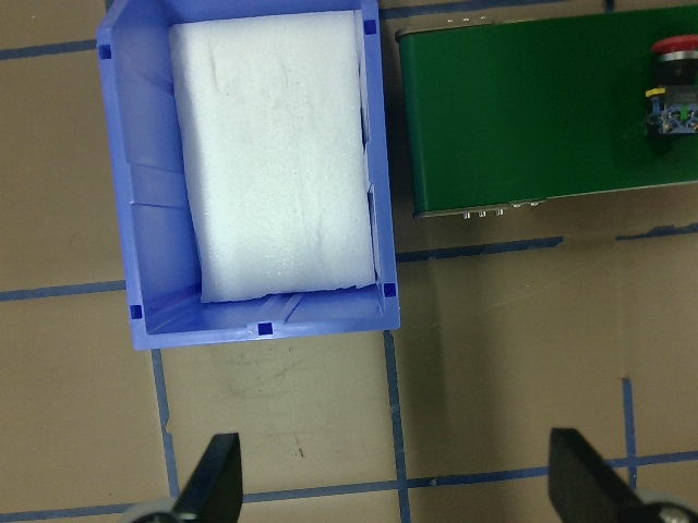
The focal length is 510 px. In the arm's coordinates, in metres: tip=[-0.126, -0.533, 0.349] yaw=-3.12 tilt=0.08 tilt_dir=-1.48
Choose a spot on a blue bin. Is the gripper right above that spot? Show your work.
Blue bin: pixel (168, 313)
Going straight down, the gripper lands at: (373, 329)
Error right in the image ≈ -0.168 m
Error up in the image ≈ 0.011 m
Image right, in the arm's axes = (cos(yaw), sin(yaw)) = (cos(-3.12), sin(-3.12)) = (-1.000, -0.022)
Image up, in the arm's axes = (-sin(yaw), cos(yaw)) = (0.022, -1.000)
Move = error right · image right + error up · image up = -0.168 · (-1.000, -0.022) + 0.011 · (0.022, -1.000) = (0.168, -0.007) m
Target = tip + move = (-0.126, -0.533) + (0.168, -0.007) = (0.042, -0.540) m
Length of the move = √(0.168² + (-0.007)²) = 0.168 m
Lined up (within 0.02 m)? 0.168 ≥ 0.02, so no
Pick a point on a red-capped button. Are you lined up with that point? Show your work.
Red-capped button: pixel (674, 46)
Going straight down, the gripper lands at: (373, 329)
Error right in the image ≈ 0.258 m
Error up in the image ≈ 0.222 m
Image right, in the arm's axes = (cos(yaw), sin(yaw)) = (cos(-3.12), sin(-3.12)) = (-1.000, -0.022)
Image up, in the arm's axes = (-sin(yaw), cos(yaw)) = (0.022, -1.000)
Move = error right · image right + error up · image up = 0.258 · (-1.000, -0.022) + 0.222 · (0.022, -1.000) = (-0.253, -0.228) m
Target = tip + move = (-0.126, -0.533) + (-0.253, -0.228) = (-0.379, -0.761) m
Length of the move = √((-0.253)² + (-0.228)²) = 0.341 m
Lined up (within 0.02 m)? 0.341 ≥ 0.02, so no
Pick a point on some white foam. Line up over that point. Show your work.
White foam: pixel (267, 84)
Going straight down, the gripper lands at: (373, 329)
Error right in the image ≈ -0.089 m
Error up in the image ≈ 0.214 m
Image right, in the arm's axes = (cos(yaw), sin(yaw)) = (cos(-3.12), sin(-3.12)) = (-1.000, -0.022)
Image up, in the arm's axes = (-sin(yaw), cos(yaw)) = (0.022, -1.000)
Move = error right · image right + error up · image up = -0.089 · (-1.000, -0.022) + 0.214 · (0.022, -1.000) = (0.094, -0.212) m
Target = tip + move = (-0.126, -0.533) + (0.094, -0.212) = (-0.032, -0.745) m
Length of the move = √(0.094² + (-0.212)²) = 0.232 m
Lined up to begin with (within 0.02 m)? 0.232 ≥ 0.02, so no
